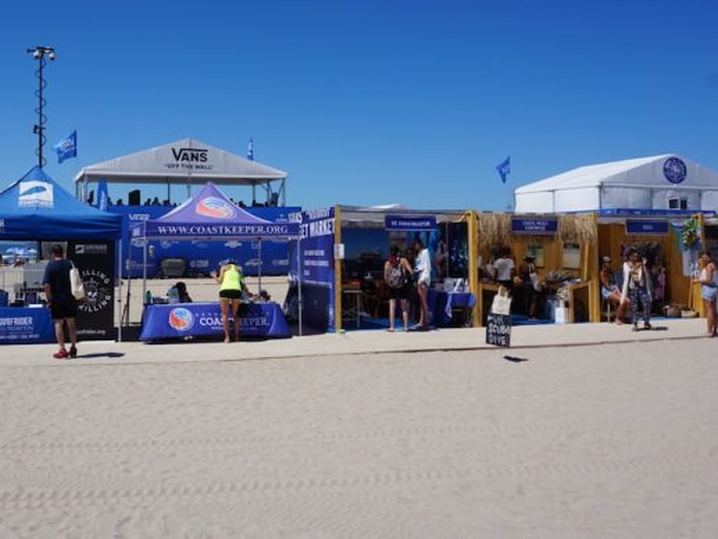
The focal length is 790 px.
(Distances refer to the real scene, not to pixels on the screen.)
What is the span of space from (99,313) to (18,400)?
5162mm

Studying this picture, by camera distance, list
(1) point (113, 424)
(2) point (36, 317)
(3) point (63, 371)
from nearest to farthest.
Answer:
(1) point (113, 424)
(3) point (63, 371)
(2) point (36, 317)

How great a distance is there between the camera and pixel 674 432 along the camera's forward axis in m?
6.22

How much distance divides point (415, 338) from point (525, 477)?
7908 mm

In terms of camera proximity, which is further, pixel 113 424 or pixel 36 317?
pixel 36 317

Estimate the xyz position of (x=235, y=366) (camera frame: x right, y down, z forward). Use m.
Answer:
(-1.58, 1.23, 10.11)

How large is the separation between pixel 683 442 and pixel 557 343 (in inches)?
246

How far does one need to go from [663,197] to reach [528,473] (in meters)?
20.6

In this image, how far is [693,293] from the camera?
54.6 ft

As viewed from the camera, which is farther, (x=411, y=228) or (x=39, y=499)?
(x=411, y=228)

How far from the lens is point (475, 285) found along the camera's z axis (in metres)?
14.8

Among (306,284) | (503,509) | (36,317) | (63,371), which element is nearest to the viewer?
(503,509)

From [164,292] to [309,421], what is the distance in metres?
18.1

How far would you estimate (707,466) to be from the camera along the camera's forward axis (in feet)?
17.2

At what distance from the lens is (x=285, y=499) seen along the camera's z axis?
4.68 metres

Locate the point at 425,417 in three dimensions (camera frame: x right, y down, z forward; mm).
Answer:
(587, 1301, 6956)

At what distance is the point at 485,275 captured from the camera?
15.1 meters

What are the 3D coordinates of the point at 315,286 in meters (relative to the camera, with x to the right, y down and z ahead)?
(-0.80, 0.32, 14.74)

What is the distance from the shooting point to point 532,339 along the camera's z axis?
12762mm

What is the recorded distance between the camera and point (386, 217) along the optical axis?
1395 cm

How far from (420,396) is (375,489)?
3.13 metres

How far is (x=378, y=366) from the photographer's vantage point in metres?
10.1

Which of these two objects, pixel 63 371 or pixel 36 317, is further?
pixel 36 317
